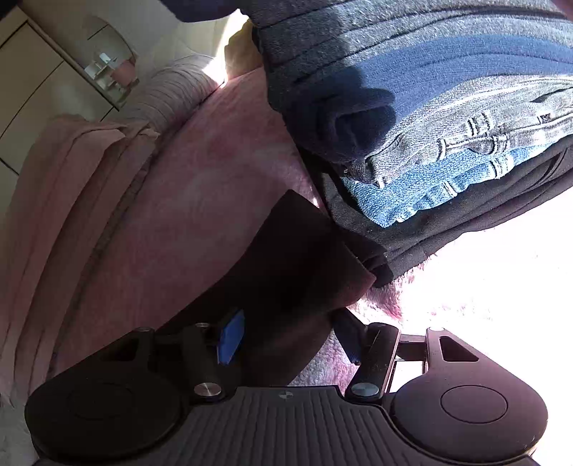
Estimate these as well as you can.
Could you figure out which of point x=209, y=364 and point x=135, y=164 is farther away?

point x=135, y=164

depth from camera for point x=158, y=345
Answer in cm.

8.0

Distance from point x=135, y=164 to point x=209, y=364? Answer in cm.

52.1

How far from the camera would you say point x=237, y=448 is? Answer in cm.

4.0

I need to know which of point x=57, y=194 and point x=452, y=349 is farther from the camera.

point x=57, y=194

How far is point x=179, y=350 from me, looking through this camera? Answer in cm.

8.0

